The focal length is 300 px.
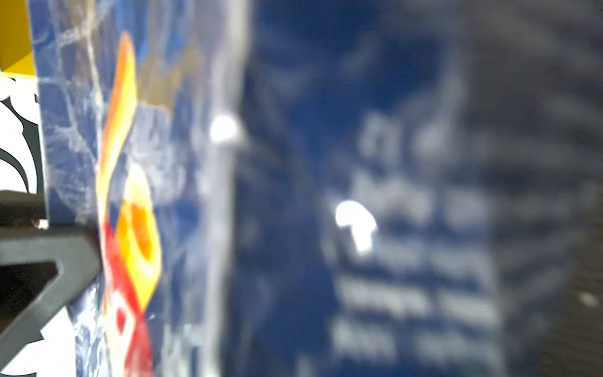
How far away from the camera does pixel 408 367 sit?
0.063 m

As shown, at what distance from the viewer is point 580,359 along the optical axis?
73 mm

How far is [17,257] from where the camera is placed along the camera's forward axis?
9.7cm

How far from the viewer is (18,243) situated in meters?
0.097

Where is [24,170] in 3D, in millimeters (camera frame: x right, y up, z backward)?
(-577, 36, -570)

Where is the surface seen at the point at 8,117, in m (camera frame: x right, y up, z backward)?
(-0.598, 0.137, -0.564)

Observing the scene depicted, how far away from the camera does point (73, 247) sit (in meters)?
0.103

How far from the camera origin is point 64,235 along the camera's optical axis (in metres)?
0.102

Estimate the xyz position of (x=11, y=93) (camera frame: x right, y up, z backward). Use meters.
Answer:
(-0.594, 0.183, -0.571)

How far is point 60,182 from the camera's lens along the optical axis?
0.103 meters

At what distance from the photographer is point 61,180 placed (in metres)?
0.103

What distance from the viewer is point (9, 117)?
564mm
